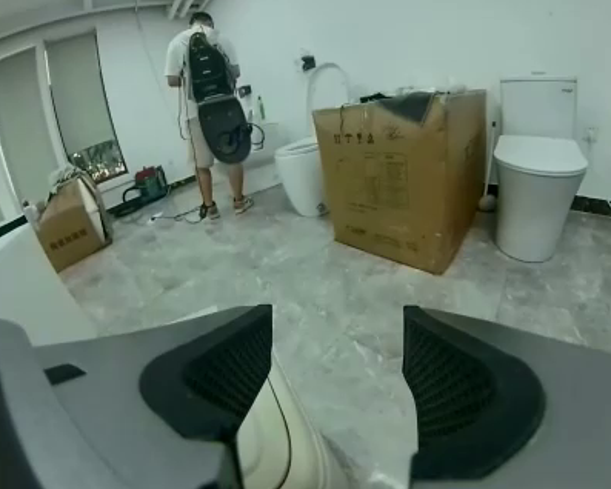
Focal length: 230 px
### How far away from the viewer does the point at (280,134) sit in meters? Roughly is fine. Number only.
2.1

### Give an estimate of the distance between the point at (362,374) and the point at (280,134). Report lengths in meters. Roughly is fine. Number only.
2.1

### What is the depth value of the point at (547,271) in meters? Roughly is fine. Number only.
0.6

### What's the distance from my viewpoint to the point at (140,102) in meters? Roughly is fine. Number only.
2.6

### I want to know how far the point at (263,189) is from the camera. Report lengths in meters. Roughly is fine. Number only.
2.2

